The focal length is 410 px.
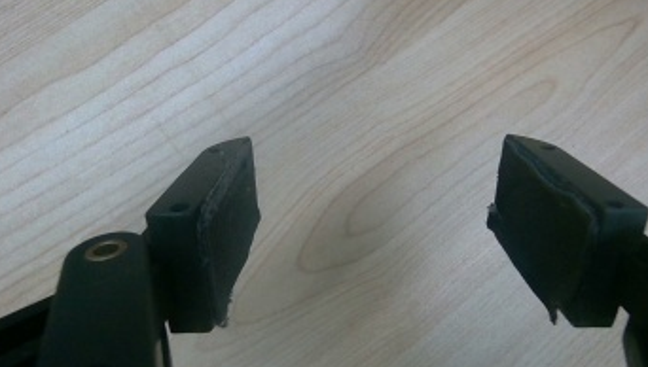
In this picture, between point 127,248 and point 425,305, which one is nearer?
point 127,248

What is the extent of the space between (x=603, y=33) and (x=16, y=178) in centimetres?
23.9

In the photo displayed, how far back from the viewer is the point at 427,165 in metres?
0.158

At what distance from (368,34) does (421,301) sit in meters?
0.107

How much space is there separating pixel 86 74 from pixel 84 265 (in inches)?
4.59

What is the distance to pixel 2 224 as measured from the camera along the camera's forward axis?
0.509ft

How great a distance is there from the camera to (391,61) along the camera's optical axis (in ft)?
0.535

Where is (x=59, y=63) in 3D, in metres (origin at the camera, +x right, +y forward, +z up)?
(-0.101, 0.163, 0.046)

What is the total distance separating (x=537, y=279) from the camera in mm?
88

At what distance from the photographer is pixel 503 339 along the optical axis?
149mm

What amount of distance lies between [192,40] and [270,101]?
0.130 feet

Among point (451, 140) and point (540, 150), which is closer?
point (540, 150)

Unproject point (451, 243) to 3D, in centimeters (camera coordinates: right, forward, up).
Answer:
(4.9, 15.4, -2.3)

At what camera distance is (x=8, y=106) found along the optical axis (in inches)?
6.34

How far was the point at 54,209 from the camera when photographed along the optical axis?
15.6 centimetres

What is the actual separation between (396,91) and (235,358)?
0.381ft

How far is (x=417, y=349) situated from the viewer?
14.8 cm

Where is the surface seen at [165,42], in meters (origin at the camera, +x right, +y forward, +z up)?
(-0.062, 0.164, 0.056)

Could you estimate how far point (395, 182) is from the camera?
15.7 centimetres
